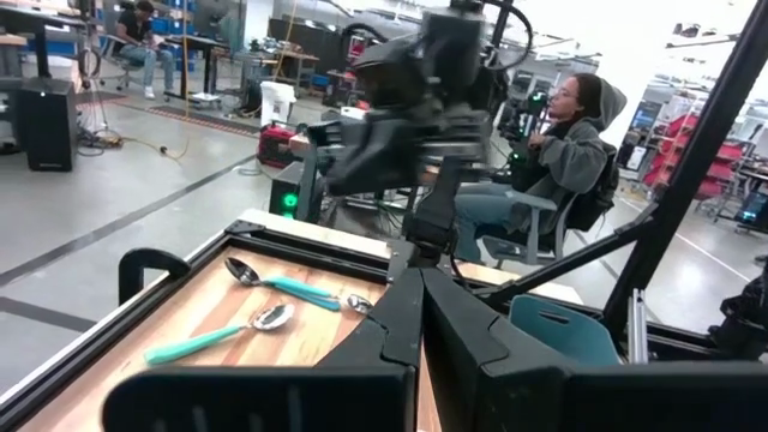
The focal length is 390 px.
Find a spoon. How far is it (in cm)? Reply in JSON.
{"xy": [270, 319], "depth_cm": 55.8}
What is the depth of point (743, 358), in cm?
69.9
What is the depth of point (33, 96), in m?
2.678
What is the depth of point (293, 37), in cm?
484.7
